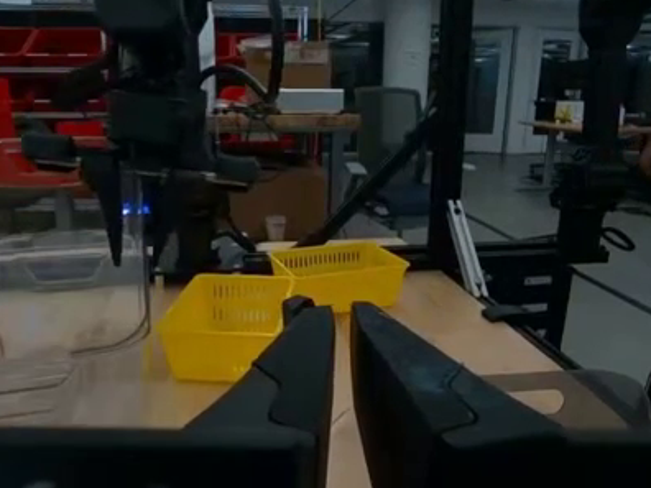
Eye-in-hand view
Seen from the camera, pixel (184, 147) lies further off than pixel (513, 426) by about thirty-five centimetres.
The depth gap between pixel (429, 428) and the farther pixel (528, 59) is five hundred two centimetres.
In this image, the depth of pixel (89, 324) is roughly sixty-two centimetres.
The direct distance between pixel (89, 324) and pixel (184, 147) works out to thirty-two centimetres.
Of pixel (365, 337) and pixel (390, 288), the camera is closer to pixel (365, 337).
Pixel (513, 426) and pixel (390, 288) are sixty-two centimetres apart.
